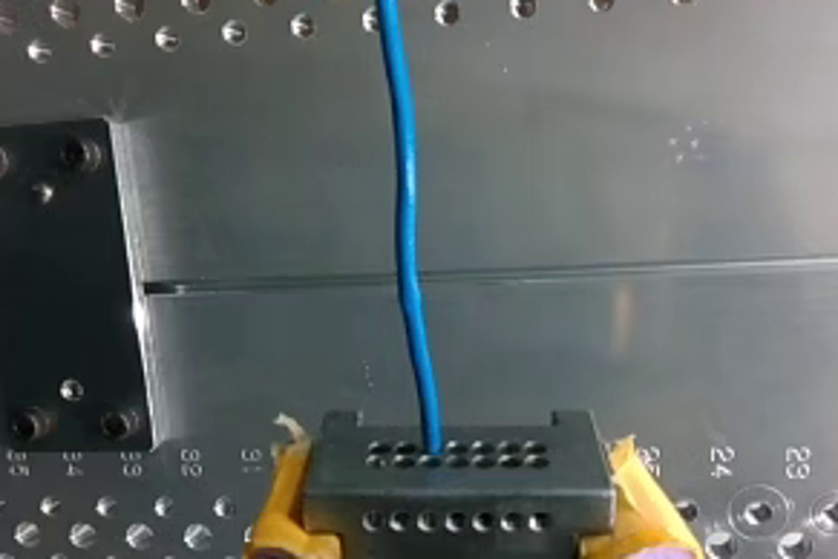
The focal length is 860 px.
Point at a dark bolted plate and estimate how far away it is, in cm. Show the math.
Pixel: (56, 278)
Edges: (33, 124), (77, 449)
Size in the image = √((77 − 33)² + (449 − 124)²) = 328 px
Real size ≈ 9.9 cm
Depth = focal length × real size / size in the image = 860 × 9.9 / 328 = 26.0 cm
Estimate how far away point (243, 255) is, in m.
0.26
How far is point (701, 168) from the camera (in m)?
0.23
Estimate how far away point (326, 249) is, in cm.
25.0
